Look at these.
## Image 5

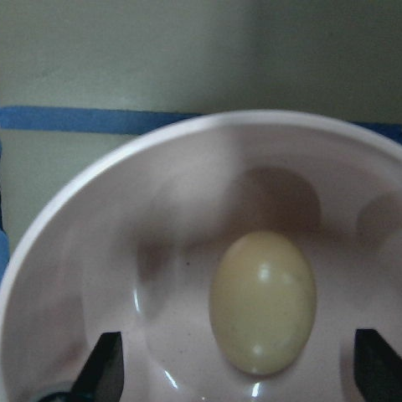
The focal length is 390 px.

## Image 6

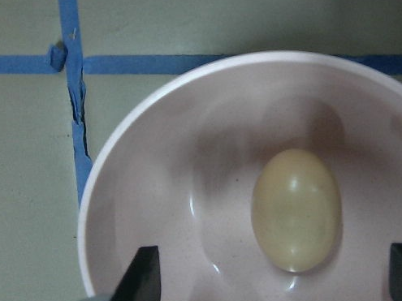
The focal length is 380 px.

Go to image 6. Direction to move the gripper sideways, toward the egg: right.
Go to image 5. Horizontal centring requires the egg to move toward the left.
